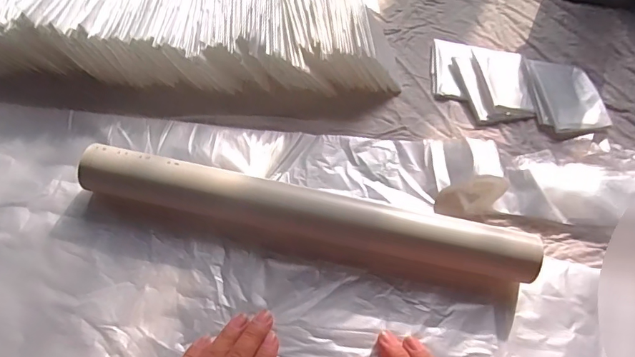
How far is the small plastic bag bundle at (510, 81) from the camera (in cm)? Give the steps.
Endpoints: (430, 77), (606, 108)
True span ≈ 18.9 cm
Span in the image = √((606 - 430)² + (108 - 77)²) = 179 px
Focal length ≈ 450 px
Distance from the camera = focal length × true span / span in the image = 450 × 18.9 / 179 = 47.5 cm
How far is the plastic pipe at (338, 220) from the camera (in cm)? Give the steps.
Endpoints: (77, 170), (541, 267)
True span ≈ 37.9 cm
Span in the image = √((541 - 77)² + (267 - 170)²) = 474 px
Distance from the camera = focal length × true span / span in the image = 450 × 37.9 / 474 = 36.0 cm
